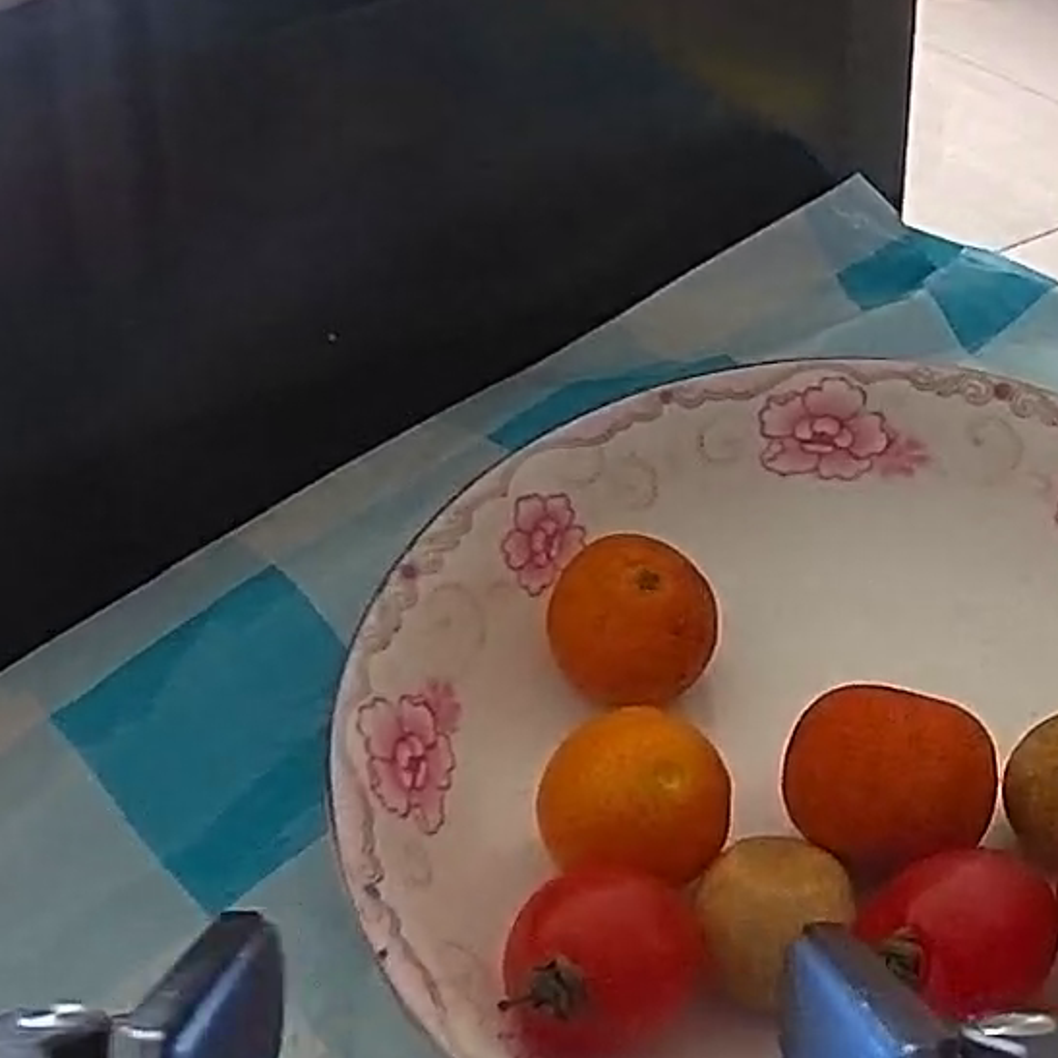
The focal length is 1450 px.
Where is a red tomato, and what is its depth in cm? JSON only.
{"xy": [604, 960], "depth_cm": 19.9}
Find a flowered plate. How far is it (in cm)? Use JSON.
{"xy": [923, 453], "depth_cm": 28.4}
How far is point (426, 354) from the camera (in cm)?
31.7
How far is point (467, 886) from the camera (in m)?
0.230
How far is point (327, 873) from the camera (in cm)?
25.3
